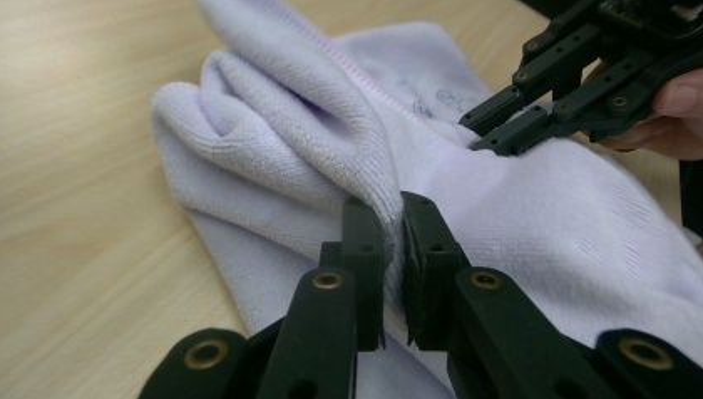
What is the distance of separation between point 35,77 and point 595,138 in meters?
0.27

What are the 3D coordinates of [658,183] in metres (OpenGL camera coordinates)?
(0.254, 0.013, -0.298)

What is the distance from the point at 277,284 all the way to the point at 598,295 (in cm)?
9.4

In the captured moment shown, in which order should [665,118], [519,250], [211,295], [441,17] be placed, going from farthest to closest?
[441,17], [665,118], [211,295], [519,250]

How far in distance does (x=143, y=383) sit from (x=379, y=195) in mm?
96

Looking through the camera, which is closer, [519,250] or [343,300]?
[343,300]

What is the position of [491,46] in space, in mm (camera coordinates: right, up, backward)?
(139, 153, -360)

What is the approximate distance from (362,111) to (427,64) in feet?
0.55

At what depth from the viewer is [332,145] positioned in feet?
0.34

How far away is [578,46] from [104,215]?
23.6 cm

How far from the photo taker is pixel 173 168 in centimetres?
13.2

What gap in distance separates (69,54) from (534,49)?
0.24 meters

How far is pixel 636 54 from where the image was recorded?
17.4 cm

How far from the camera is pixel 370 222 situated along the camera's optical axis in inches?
3.59

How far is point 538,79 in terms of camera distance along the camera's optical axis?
0.20 metres

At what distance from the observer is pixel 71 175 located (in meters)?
0.14

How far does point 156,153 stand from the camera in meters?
0.16

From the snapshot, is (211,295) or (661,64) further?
(661,64)

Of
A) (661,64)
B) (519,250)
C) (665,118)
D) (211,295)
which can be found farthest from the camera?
(665,118)

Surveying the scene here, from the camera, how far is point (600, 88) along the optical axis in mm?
174

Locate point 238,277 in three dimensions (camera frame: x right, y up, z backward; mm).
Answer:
(-38, -26, -121)

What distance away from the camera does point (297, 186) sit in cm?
11.1

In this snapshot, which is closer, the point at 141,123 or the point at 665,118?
the point at 141,123
